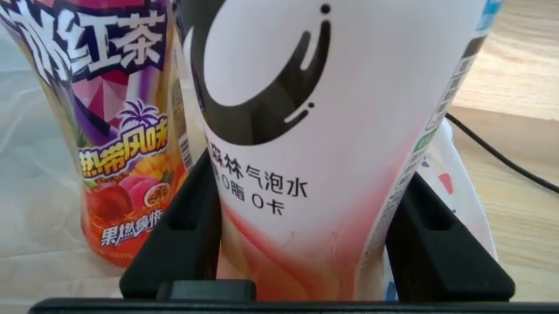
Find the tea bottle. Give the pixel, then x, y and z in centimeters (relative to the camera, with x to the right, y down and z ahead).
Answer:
[104, 149], at (-7.4, -0.2, 12.2)

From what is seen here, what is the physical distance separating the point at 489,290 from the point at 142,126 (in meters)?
0.129

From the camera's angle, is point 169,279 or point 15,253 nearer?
point 169,279

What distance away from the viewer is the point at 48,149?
17.8 centimetres

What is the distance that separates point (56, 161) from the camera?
0.179 metres

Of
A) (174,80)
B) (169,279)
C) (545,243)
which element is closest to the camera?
(169,279)

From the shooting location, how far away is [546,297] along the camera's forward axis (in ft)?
0.561

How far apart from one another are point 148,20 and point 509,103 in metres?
0.466

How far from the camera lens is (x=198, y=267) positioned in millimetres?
73

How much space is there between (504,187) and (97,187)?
0.313 meters

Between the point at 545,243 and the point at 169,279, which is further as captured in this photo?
the point at 545,243

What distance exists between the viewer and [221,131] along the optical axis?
2.45 inches

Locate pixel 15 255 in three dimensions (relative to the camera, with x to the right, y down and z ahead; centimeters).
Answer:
(-14.1, 5.5, 15.5)

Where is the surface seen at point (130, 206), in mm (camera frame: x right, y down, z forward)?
(-72, 26, 141)

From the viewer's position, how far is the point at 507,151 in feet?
1.022

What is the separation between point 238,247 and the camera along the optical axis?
0.085m

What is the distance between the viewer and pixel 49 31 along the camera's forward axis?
0.094 m

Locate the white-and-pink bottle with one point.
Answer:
(315, 131)
